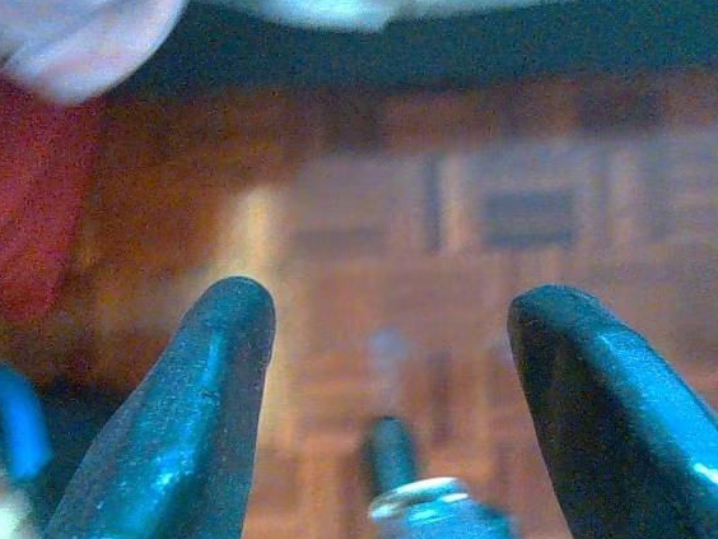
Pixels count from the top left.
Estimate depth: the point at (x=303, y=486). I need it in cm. Maybe 65.9 cm.
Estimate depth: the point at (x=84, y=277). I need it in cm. Maybe 65.9 cm.
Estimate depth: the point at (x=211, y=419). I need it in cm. Maybe 6.0 cm.
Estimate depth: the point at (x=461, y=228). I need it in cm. Maybe 66.7 cm.
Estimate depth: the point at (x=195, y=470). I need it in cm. Maybe 5.5 cm.
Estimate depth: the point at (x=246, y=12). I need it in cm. Maybe 47.4 cm.
